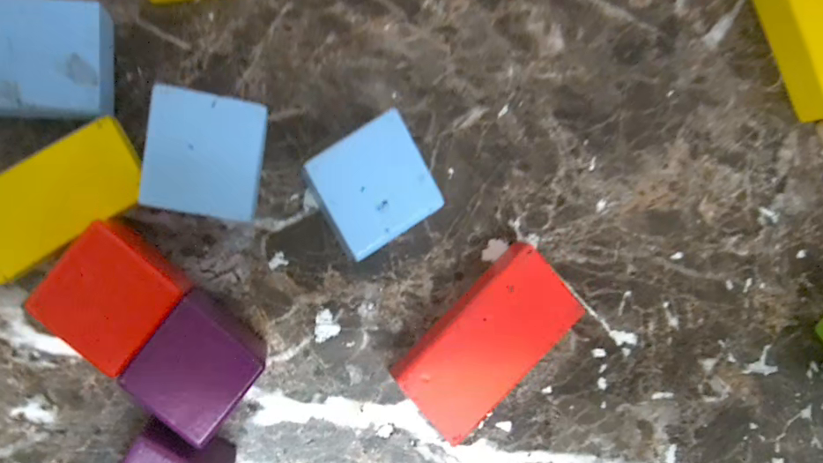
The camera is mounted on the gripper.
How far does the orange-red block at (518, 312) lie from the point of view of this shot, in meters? 0.190 m.
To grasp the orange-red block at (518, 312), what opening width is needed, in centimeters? 3.2 cm.
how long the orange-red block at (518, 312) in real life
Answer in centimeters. 5.9 cm.
